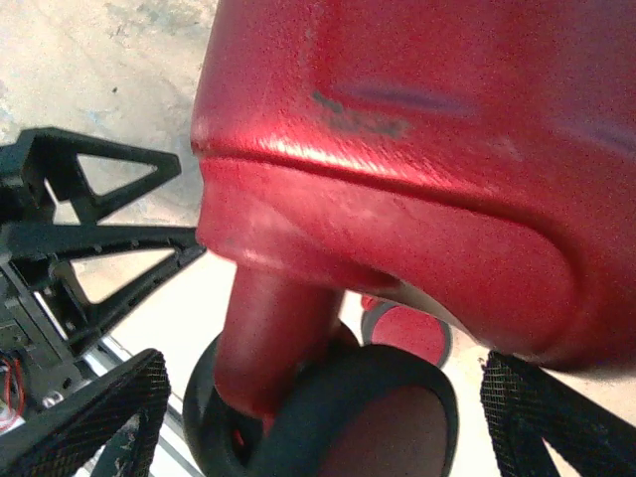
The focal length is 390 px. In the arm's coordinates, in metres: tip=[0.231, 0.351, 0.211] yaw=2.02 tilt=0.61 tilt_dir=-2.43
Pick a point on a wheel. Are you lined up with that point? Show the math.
Wheel: pixel (298, 417)
Where the gripper would land if lowered vertically: (324, 368)
Error right in the picture ≈ 0.000 m
Error up in the picture ≈ -0.004 m
Picture right, in the arm's axes = (cos(yaw), sin(yaw)) = (cos(2.02), sin(2.02)) = (-0.434, 0.901)
Picture up, in the arm's axes = (-sin(yaw), cos(yaw)) = (-0.901, -0.434)
Move = error right * picture right + error up * picture up = 0.000 * (-0.434, 0.901) + (-0.004) * (-0.901, -0.434) = (0.004, 0.002) m
Goal = tip + move = (0.231, 0.351) + (0.004, 0.002) = (0.235, 0.353) m
Distance to move = sqrt(0.004^2 + 0.002^2) = 0.004 m
Lined up (within 0.02 m)? 0.004 < 0.02, so yes
